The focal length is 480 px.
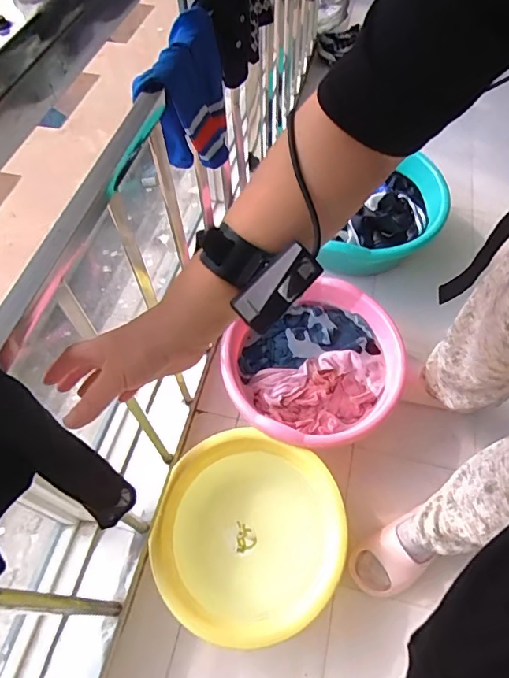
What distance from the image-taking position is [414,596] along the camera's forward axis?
3.522 feet

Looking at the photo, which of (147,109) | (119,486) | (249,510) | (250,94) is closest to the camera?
(147,109)

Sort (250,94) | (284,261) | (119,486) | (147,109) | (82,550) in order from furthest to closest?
(250,94)
(82,550)
(119,486)
(147,109)
(284,261)

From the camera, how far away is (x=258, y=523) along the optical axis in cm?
114.2

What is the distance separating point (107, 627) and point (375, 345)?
81.7cm

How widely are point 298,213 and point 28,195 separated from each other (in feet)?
4.16

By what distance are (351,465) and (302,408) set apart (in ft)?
0.62

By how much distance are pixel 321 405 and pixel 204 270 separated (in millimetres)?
858

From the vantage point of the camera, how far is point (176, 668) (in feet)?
3.47

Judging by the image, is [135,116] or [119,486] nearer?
[135,116]

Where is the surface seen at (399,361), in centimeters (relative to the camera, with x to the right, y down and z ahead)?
(36.5, 5.0, 119.6)

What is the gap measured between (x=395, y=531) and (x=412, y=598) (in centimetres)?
13.5

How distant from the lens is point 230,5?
0.74 meters

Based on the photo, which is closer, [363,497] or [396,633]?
[396,633]

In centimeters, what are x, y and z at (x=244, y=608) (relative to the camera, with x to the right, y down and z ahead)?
(-1.6, 53.2, 104.0)

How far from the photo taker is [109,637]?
2.939ft

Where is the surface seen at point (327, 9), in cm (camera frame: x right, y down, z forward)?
(28.2, -127.7, 170.5)

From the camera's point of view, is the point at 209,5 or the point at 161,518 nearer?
the point at 209,5

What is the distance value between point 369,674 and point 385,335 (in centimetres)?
70.9

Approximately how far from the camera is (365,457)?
1.21 meters

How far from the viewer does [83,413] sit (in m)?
0.40

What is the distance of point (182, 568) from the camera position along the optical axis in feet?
3.52

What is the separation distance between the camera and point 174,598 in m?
0.97
